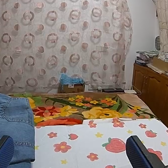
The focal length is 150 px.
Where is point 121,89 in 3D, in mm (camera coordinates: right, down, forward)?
(554, 75, 2239)

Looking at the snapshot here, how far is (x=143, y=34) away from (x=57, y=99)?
1.736 metres

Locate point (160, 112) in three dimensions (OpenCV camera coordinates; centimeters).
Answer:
(93.4, 32.3, 168.9)

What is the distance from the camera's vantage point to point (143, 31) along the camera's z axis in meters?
2.223

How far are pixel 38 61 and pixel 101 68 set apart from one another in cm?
89.2

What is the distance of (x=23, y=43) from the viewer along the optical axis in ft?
6.360

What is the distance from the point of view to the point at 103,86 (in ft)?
7.481

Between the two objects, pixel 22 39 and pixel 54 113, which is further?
pixel 22 39

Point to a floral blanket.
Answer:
(93, 110)

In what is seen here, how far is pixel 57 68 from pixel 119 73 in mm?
919

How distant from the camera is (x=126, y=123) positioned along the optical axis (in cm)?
58.9

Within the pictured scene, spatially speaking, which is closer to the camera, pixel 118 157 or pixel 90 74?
pixel 118 157

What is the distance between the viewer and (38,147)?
0.429 metres

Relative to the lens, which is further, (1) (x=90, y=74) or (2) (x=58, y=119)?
(1) (x=90, y=74)

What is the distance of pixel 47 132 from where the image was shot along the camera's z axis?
1.654 ft

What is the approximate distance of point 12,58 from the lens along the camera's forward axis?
1.953 meters

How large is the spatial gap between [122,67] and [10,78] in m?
1.651

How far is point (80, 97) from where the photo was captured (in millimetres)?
1452
